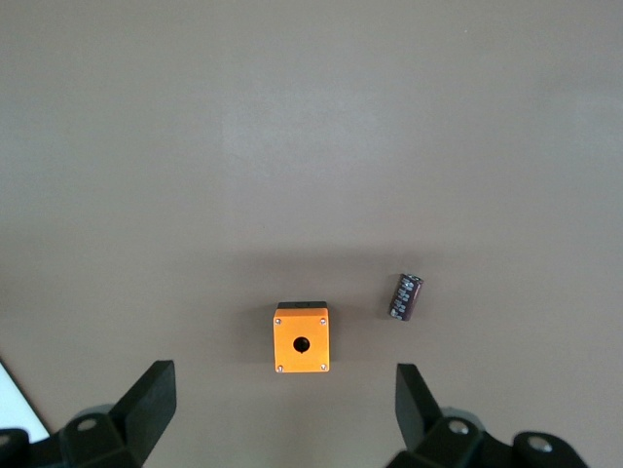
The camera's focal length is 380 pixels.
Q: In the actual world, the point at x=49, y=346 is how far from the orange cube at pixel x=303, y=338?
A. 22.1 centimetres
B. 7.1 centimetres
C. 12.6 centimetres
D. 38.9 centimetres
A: D
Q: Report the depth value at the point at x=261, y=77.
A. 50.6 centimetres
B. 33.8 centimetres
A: A
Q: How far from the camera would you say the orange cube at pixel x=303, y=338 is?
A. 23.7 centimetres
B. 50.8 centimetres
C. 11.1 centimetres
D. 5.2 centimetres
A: B
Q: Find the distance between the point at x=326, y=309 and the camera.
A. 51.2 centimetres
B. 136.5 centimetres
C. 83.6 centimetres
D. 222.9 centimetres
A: A
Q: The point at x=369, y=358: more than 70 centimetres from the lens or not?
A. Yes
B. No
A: B
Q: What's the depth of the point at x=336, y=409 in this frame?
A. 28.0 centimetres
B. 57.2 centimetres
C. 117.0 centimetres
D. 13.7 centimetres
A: B
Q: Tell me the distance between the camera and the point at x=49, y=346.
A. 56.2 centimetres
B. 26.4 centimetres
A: A
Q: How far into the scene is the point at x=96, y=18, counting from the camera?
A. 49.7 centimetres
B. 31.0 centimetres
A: A
